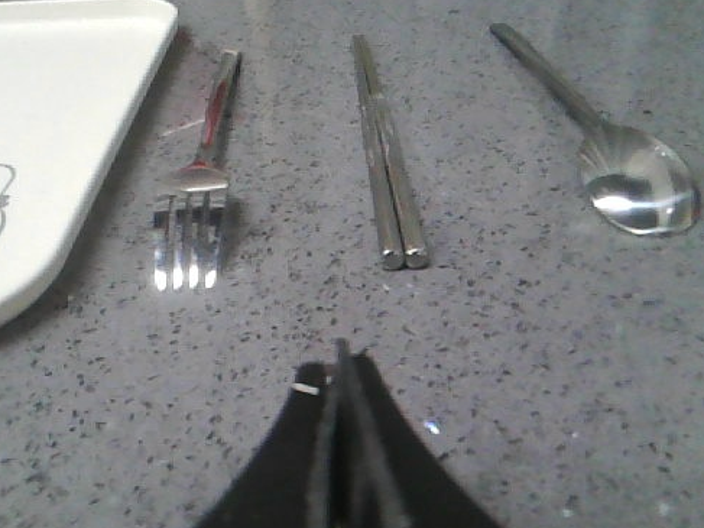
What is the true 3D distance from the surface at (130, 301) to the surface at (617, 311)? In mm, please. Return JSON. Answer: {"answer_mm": 139}
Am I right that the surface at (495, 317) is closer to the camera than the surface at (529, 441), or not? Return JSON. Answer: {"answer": false}
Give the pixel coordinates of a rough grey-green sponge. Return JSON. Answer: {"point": null}
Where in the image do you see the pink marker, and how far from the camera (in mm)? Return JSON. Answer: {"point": null, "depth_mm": null}
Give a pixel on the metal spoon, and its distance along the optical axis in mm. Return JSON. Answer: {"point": [620, 164], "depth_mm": 254}
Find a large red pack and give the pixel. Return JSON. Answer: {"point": null}
